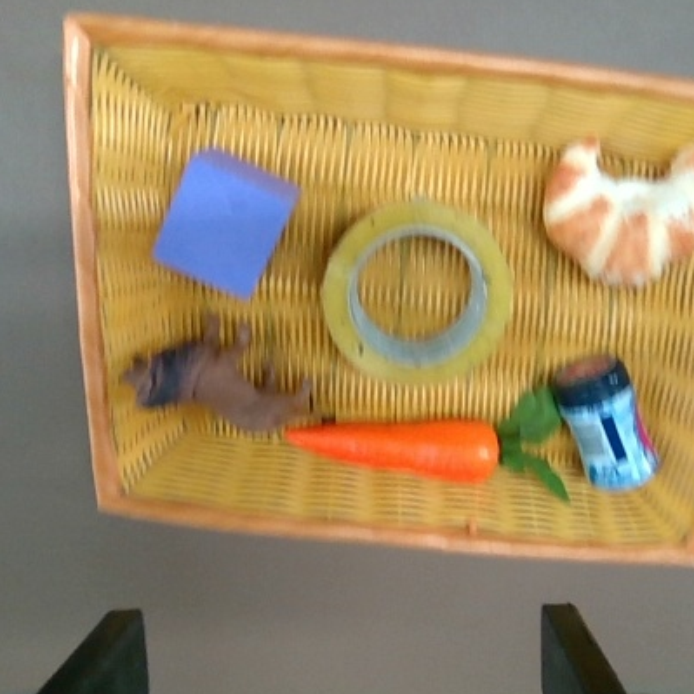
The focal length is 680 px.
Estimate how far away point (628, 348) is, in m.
0.46
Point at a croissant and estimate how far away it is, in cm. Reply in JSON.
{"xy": [623, 228], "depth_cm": 38.6}
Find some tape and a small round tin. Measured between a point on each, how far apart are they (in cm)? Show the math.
Tape: at (465, 343), depth ≈ 40.7 cm
Small round tin: at (592, 390), depth ≈ 42.1 cm
Difference across the image ≈ 8.6 cm
Depth difference = 42.1 - 40.7 = 1.4 cm
Total distance = √(difference across the image² + depth difference²) = √(8.6² + 1.4²) = 8.7 cm
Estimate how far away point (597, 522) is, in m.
0.45
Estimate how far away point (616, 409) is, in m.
0.42
